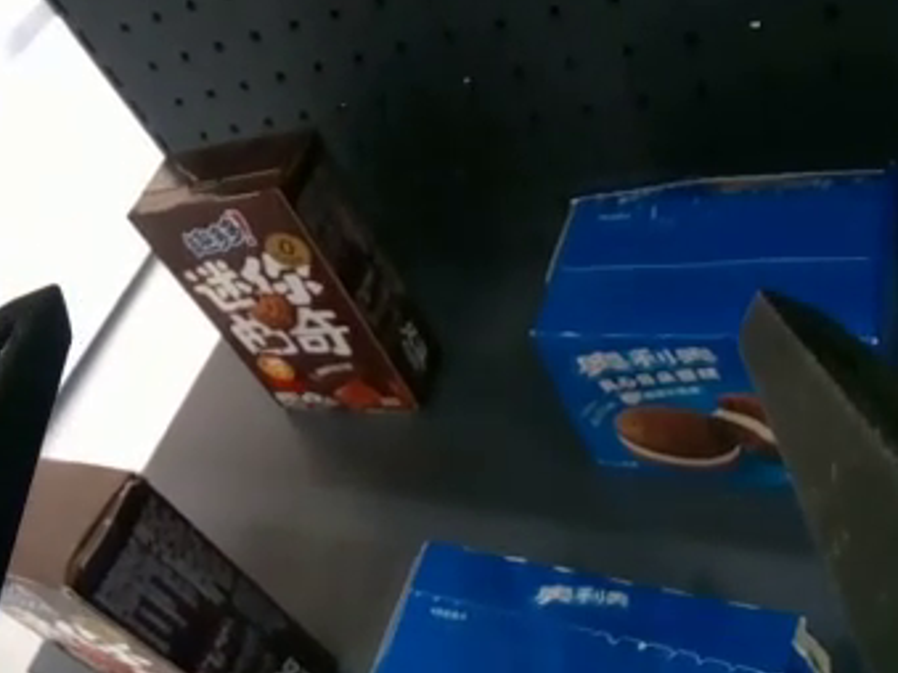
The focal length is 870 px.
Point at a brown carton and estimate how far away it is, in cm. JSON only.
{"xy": [245, 221], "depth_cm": 36.8}
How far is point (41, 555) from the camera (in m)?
0.262
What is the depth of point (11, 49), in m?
2.185
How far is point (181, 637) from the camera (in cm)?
28.8
